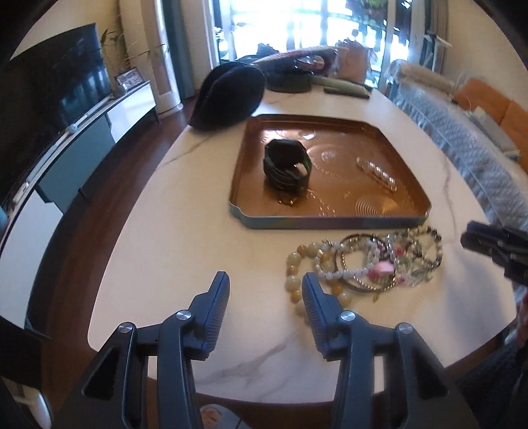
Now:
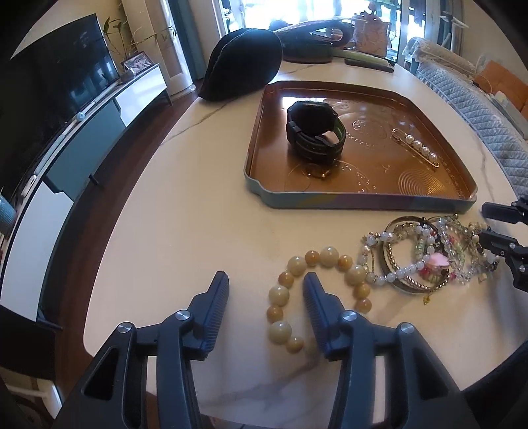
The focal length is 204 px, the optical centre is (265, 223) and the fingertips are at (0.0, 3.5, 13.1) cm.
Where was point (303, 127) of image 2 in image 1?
[277, 162]
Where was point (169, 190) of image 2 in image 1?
[167, 211]
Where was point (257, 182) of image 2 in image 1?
[238, 208]
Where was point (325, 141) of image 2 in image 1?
[294, 174]
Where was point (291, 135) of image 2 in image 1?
[266, 169]
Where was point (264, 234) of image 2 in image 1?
[243, 249]
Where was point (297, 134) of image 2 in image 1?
[271, 169]
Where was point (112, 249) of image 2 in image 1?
[116, 258]
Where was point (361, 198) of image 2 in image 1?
[322, 221]
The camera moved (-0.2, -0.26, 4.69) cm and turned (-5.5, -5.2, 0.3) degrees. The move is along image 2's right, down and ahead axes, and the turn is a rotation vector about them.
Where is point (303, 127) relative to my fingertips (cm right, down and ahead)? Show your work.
Match in image 1: (277, 162)
Lens distortion: too large to triangulate
Estimated depth ≈ 18.9 cm
Right of the camera ≈ 4.0 cm
Down from the camera ≈ -9.9 cm
Offset = (right, down, depth) − fingertips = (4.0, -9.9, 18.9) − (0.0, 3.5, 13.1) = (4.0, -13.4, 5.8) cm
Between the fingers? no
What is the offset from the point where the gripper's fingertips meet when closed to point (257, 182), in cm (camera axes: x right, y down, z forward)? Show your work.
Match in image 1: (238, 208)
Lens distortion: small
Corrected for the turn = (238, 208) rotated by (5.5, 5.2, -0.3) degrees = (256, 188)
Disparity in y = 188 − 182 = 6 px, too small to triangulate
Estimated depth ≈ 15.8 cm
Right of the camera = (x − centre x) × depth ÷ focal length = (257 − 265) × 15.8 ÷ 204 = -0.6 cm
Down from the camera = (y − centre y) × depth ÷ focal length = (182 − 223) × 15.8 ÷ 204 = -3.2 cm
Offset = (right, down, depth) − fingertips = (-0.6, -3.2, 15.8) − (0.0, 3.5, 13.1) = (-0.6, -6.7, 2.7) cm
Between the fingers? no
